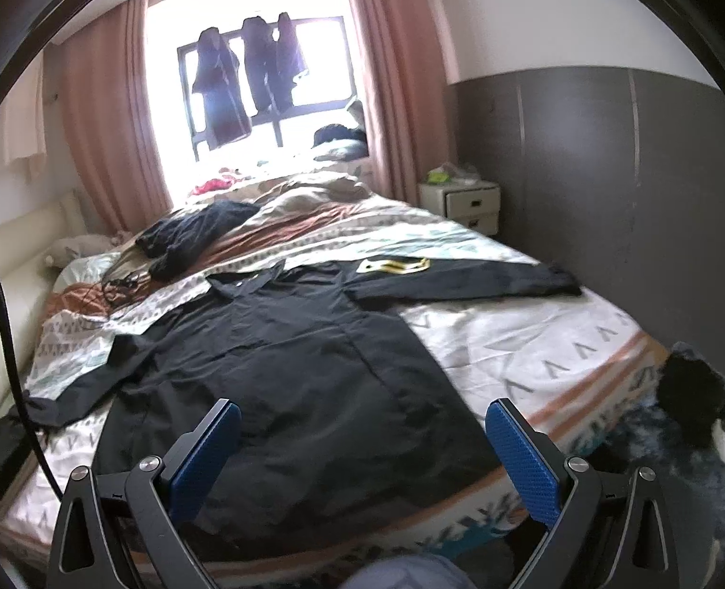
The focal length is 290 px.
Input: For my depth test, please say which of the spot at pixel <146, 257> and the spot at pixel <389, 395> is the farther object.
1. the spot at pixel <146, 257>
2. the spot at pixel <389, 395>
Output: 1. the spot at pixel <146, 257>
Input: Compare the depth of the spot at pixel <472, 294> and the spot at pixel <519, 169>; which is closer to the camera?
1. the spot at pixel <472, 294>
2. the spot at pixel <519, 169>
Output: 1. the spot at pixel <472, 294>
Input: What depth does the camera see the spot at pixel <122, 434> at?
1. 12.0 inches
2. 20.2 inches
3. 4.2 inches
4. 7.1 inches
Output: 1. 12.0 inches
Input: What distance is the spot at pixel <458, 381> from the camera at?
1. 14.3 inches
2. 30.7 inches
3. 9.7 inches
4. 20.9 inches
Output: 1. 14.3 inches
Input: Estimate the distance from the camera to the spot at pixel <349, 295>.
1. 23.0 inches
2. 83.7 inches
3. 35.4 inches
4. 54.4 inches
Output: 1. 23.0 inches
